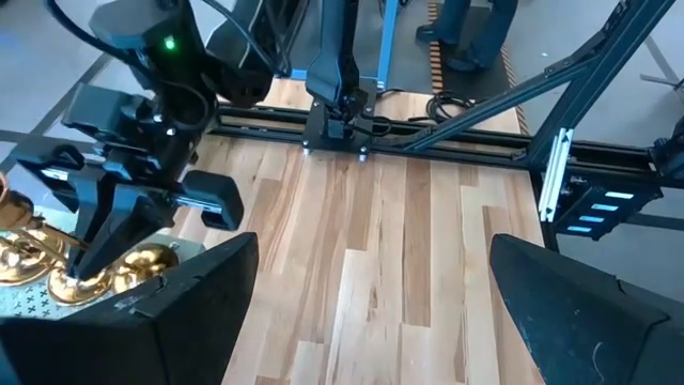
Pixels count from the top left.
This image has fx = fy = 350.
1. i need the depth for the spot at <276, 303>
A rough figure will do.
about 49 centimeters
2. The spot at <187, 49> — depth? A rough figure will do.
about 29 centimeters
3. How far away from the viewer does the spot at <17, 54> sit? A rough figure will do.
about 220 centimeters
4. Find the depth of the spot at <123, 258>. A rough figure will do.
about 35 centimeters
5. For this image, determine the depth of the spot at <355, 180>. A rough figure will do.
about 62 centimeters
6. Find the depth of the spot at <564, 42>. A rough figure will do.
about 248 centimeters
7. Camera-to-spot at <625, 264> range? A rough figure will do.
about 153 centimeters
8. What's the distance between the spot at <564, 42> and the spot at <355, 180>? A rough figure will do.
about 266 centimeters
